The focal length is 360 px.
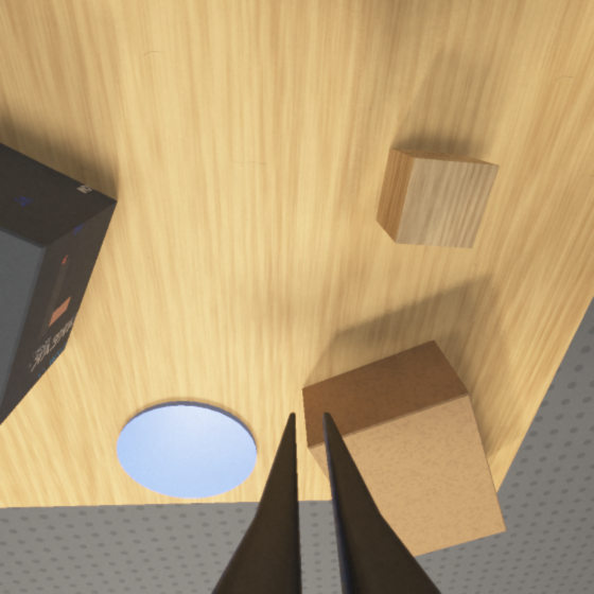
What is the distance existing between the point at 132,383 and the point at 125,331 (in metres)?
0.036

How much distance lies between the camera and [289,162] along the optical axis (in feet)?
0.509

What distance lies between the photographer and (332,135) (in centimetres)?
15.1

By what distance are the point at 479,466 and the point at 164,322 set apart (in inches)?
7.15

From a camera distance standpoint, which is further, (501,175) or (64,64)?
(501,175)

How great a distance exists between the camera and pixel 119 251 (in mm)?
170

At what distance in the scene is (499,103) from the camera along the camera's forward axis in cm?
14.9

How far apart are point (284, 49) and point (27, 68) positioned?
0.314 ft

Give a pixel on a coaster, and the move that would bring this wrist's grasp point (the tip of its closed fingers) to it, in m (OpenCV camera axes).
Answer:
(187,449), offset (-0.074, 0.049, 0.089)

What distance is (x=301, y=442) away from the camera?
23.9 cm

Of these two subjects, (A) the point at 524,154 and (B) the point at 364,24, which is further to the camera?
(A) the point at 524,154

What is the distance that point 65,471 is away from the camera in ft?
0.786

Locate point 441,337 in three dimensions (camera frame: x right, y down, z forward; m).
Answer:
(0.081, 0.023, 0.204)

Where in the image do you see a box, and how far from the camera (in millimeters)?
(412, 446), 181 millimeters

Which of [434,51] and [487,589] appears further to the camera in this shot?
[487,589]

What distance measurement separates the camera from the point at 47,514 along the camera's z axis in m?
0.264

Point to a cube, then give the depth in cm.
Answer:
(434,197), 13.4 cm

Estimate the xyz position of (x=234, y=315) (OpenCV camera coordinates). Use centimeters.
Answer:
(-3.2, 1.0, 19.0)

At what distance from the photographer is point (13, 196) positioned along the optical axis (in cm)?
12.0

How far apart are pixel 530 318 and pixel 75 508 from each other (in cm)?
32.7
